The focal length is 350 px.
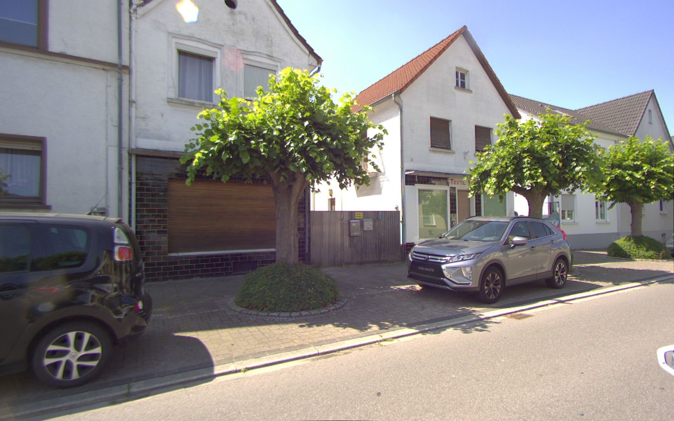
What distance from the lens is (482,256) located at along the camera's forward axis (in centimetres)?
654

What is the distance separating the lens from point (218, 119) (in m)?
5.51

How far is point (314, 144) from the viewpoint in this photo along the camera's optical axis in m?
5.99

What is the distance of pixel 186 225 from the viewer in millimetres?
9043

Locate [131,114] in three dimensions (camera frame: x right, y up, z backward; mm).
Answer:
(-4986, 2276, -8272)

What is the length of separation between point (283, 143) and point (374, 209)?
253 inches

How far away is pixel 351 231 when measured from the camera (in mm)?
11425

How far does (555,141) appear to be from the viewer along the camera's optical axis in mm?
9897

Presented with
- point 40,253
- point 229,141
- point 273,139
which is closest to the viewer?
point 40,253

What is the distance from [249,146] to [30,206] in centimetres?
541

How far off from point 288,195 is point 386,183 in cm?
735

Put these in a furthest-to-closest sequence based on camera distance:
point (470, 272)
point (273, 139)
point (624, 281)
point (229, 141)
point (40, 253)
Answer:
point (624, 281)
point (470, 272)
point (273, 139)
point (229, 141)
point (40, 253)

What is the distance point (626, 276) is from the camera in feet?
30.4

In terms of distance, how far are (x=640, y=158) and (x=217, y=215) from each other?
627 inches

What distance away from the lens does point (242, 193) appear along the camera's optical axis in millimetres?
9787

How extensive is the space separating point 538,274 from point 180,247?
28.6ft

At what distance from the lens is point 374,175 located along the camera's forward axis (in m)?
14.0

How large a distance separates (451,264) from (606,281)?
518cm

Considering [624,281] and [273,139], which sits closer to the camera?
[273,139]

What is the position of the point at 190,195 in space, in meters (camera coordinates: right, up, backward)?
(-3.92, 0.44, -9.10)

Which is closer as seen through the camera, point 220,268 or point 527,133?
point 220,268

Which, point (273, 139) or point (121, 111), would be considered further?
point (121, 111)

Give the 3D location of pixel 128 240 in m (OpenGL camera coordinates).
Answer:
(-2.32, -0.29, -3.80)
